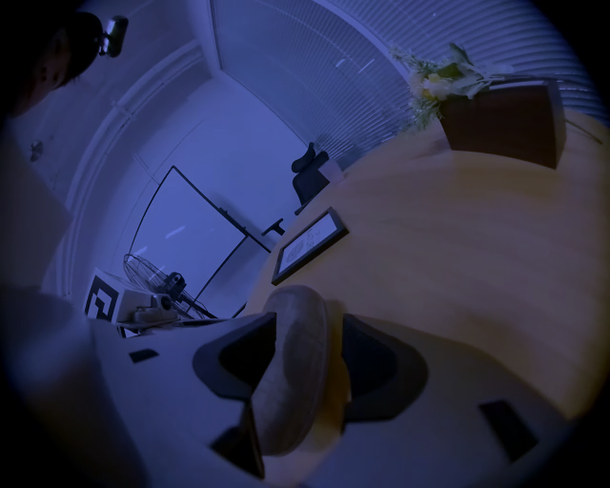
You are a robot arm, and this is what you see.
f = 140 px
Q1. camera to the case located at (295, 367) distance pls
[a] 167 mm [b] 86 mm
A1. [b]

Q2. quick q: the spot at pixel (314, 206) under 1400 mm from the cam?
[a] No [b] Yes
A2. [b]

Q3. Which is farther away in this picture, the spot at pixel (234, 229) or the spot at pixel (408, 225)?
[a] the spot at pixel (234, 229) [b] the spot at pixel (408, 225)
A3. [a]

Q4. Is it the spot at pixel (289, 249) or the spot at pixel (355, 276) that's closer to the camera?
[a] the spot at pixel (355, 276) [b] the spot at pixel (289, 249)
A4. [a]

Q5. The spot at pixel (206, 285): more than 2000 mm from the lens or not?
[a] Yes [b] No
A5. [b]

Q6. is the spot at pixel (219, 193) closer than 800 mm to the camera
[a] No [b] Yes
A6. [a]

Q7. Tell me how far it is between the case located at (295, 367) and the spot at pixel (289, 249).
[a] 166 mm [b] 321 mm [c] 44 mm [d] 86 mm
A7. [b]

